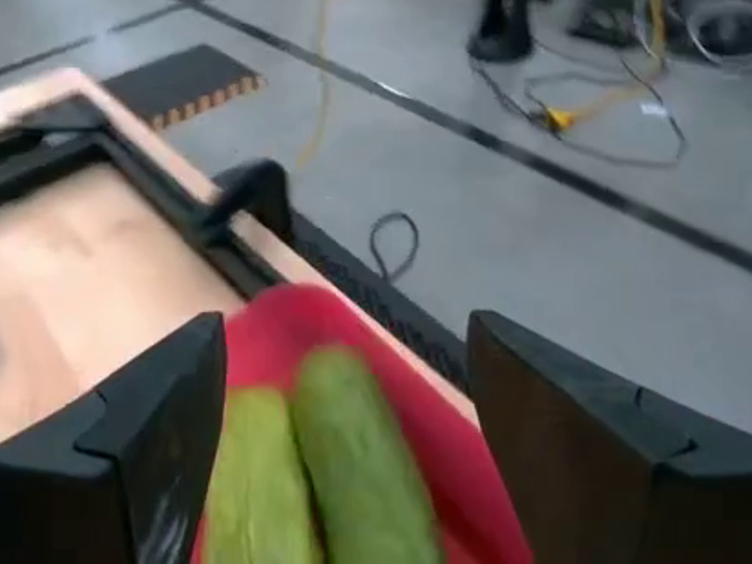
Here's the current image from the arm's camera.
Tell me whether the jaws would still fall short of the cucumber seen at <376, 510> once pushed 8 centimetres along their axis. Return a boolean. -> false
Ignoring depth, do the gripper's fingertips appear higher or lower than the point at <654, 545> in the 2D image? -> higher
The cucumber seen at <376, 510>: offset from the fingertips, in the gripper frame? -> right by 1.9 centimetres, down by 10.3 centimetres, forward by 6.3 centimetres
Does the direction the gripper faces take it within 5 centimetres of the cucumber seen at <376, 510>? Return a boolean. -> false
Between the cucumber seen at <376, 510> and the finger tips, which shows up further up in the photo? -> the finger tips
